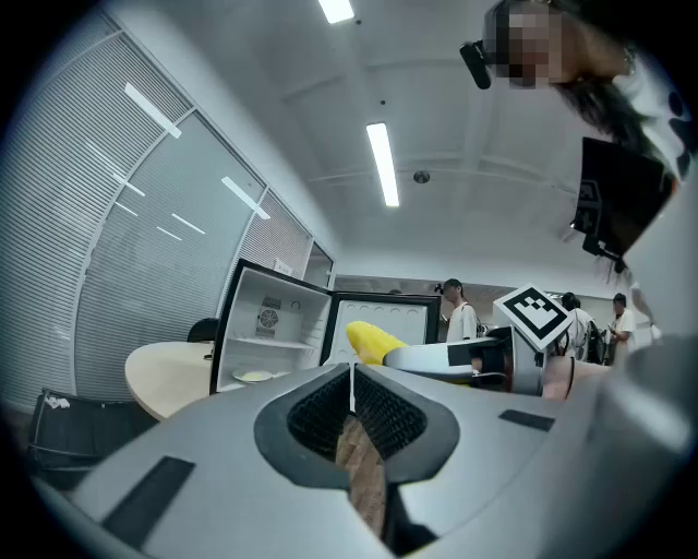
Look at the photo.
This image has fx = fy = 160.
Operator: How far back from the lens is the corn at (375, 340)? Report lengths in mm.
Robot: 175 millimeters
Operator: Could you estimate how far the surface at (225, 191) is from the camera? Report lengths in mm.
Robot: 1156 millimeters
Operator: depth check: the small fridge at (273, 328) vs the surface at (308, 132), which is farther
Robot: The surface at (308, 132)
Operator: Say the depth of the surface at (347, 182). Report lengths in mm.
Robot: 2535 millimeters
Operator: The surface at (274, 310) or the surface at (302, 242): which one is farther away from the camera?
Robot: The surface at (302, 242)
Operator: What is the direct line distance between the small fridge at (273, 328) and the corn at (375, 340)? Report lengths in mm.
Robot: 674 millimeters
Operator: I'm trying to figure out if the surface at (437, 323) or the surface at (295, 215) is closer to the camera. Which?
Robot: The surface at (437, 323)
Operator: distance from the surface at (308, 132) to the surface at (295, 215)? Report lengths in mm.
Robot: 1305 millimeters
